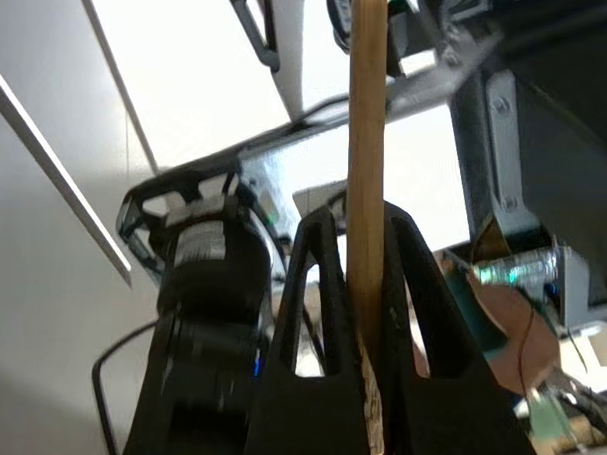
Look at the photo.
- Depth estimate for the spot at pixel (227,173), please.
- 399 mm
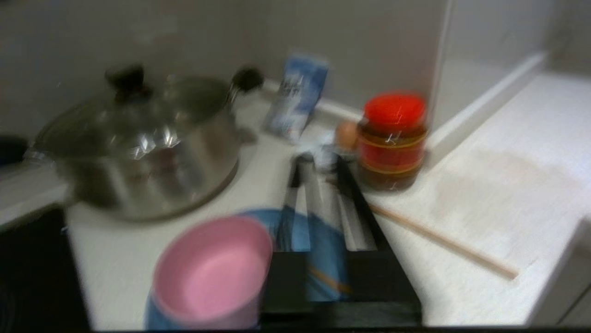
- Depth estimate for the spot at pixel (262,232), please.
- 336 mm
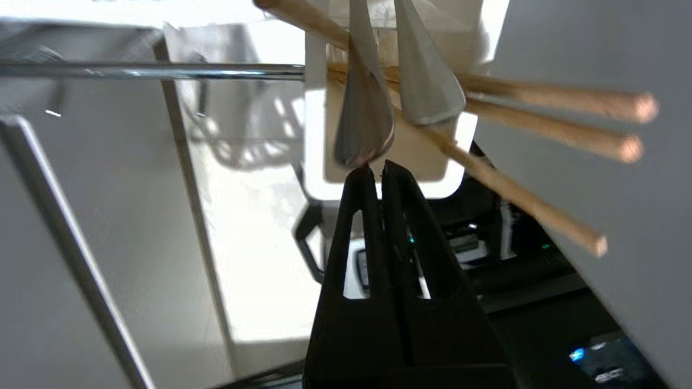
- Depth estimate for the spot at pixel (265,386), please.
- 379 mm
